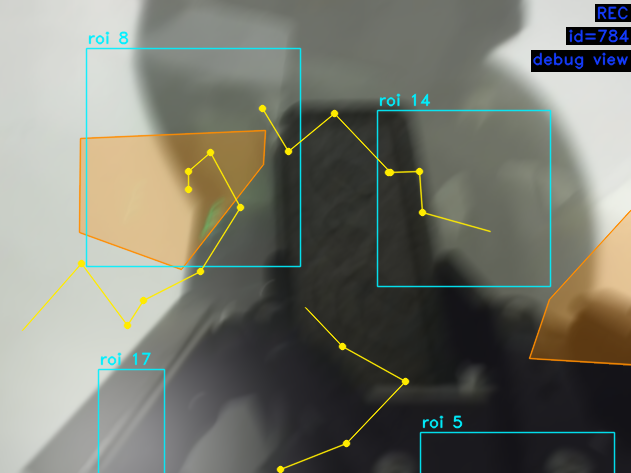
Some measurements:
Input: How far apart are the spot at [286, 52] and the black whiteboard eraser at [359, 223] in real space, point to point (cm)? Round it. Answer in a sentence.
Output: The distance of the spot at [286, 52] from the black whiteboard eraser at [359, 223] is about 12 centimetres.
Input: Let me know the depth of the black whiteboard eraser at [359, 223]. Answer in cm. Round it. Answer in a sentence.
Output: As far as I can tell, the black whiteboard eraser at [359, 223] is 16 centimetres from the camera.
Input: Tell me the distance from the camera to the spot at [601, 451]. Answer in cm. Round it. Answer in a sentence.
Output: In camera coordinates, the spot at [601, 451] has a depth of 8 centimetres.
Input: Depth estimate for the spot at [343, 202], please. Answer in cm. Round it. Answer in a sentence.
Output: Relative to the camera, the spot at [343, 202] sits at a depth of 16 centimetres.
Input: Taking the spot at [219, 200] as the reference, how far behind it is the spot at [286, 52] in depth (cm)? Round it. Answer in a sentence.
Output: The extra depth of the spot at [286, 52] over the spot at [219, 200] is 3 centimetres.
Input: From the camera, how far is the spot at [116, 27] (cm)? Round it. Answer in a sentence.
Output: The spot at [116, 27] sits 22 centimetres from the camera.
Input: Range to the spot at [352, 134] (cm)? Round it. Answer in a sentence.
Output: In this image, the depth of the spot at [352, 134] is roughly 17 centimetres.
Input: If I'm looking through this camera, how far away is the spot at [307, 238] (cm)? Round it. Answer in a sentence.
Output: In camera coordinates, the spot at [307, 238] has a depth of 15 centimetres.
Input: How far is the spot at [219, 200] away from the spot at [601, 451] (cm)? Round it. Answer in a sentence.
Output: The vector from the spot at [219, 200] to the spot at [601, 451] has a length of 16 centimetres.
